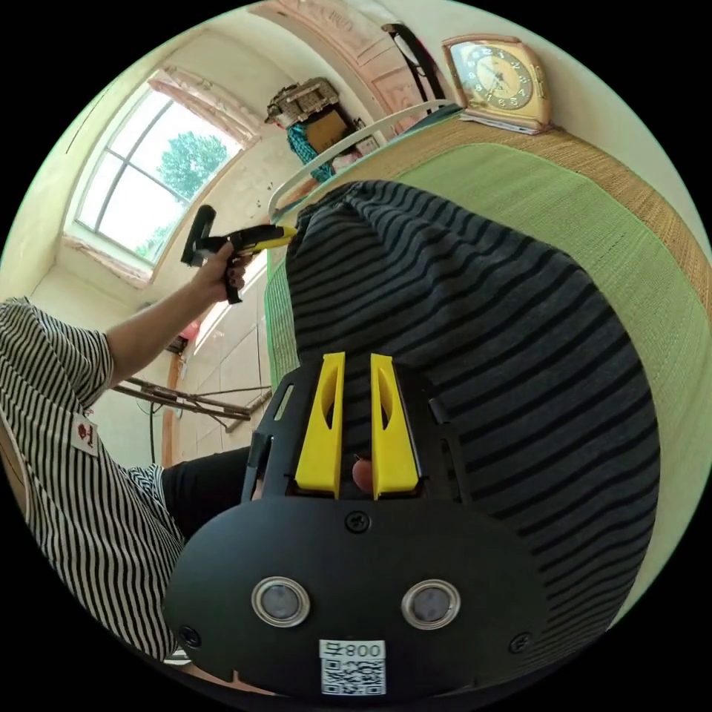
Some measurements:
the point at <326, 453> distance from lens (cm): 7
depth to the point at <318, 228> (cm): 25
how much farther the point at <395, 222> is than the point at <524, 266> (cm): 8
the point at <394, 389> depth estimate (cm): 9
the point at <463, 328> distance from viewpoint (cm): 15
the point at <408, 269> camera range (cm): 18
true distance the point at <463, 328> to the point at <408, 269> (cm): 8
